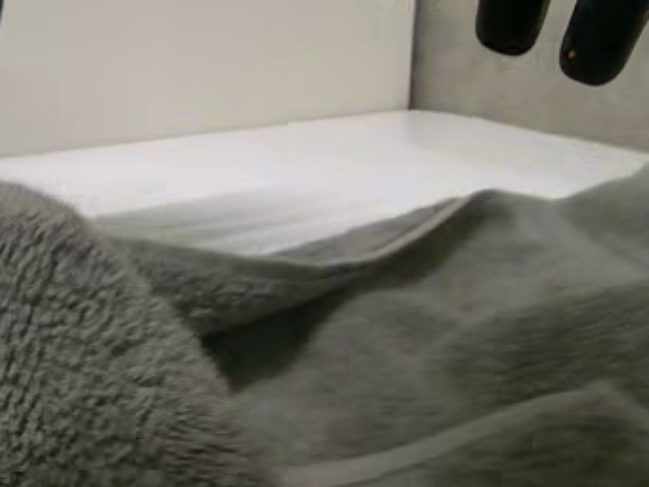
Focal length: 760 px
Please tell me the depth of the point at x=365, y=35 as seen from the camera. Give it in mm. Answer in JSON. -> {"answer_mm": 793}
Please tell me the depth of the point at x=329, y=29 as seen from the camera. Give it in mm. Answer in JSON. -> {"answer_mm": 763}
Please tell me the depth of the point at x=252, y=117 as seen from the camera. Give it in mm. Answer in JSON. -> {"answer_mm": 732}
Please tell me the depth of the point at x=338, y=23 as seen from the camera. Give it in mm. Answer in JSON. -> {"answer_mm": 768}
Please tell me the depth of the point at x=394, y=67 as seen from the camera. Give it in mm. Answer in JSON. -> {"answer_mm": 828}
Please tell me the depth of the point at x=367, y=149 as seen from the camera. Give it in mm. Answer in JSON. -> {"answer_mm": 628}
